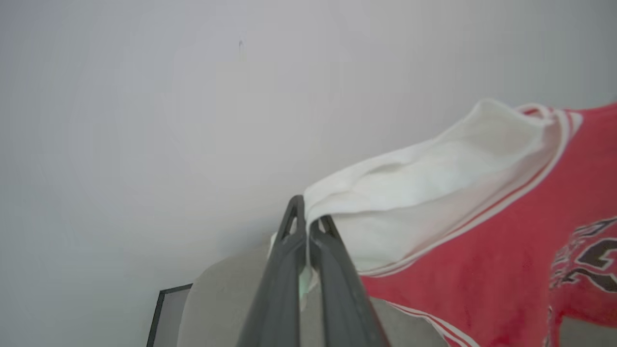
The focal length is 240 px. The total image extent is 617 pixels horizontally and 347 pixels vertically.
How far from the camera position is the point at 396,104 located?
1.297 ft

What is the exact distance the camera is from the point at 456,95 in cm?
38.7

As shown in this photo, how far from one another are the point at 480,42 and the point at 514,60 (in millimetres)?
70

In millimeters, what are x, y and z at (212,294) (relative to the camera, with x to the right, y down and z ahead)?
(-177, 239, 433)

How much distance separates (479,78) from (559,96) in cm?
17.9

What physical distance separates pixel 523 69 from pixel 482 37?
10.3 centimetres

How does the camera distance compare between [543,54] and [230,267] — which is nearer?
[543,54]

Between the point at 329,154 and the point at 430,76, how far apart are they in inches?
8.31

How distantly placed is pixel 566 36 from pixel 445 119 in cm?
20.3

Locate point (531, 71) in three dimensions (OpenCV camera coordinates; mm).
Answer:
(359, -152, 364)

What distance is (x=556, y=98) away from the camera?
0.40 m

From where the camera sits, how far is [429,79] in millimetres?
368

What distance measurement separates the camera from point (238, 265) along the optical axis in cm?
46.4

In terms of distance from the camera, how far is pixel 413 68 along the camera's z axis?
14.08 inches

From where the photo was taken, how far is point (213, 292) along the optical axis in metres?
0.43

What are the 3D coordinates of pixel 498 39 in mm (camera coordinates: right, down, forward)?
(276, -183, 329)

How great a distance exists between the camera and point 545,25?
0.32 meters

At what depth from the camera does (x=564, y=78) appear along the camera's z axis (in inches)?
14.75

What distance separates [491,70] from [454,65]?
64mm
